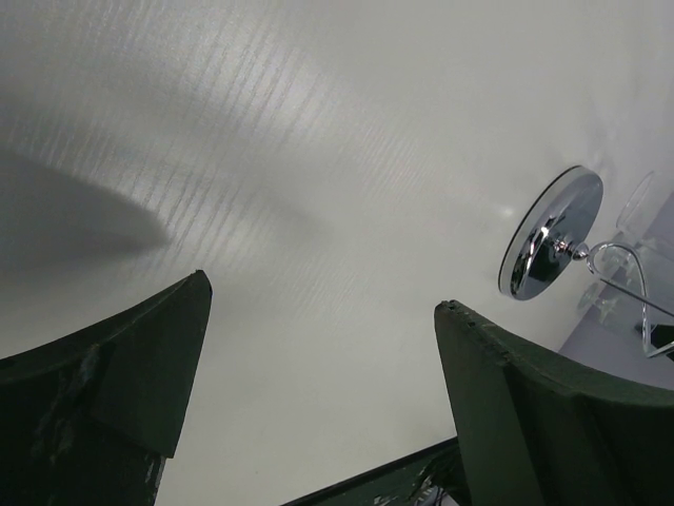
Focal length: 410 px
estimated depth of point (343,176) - 19.8 centimetres
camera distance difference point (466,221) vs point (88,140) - 18.0 centimetres
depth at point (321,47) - 15.6 centimetres
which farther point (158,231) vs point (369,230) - point (369,230)
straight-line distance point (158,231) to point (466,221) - 22.0 centimetres
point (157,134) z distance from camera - 13.4 centimetres
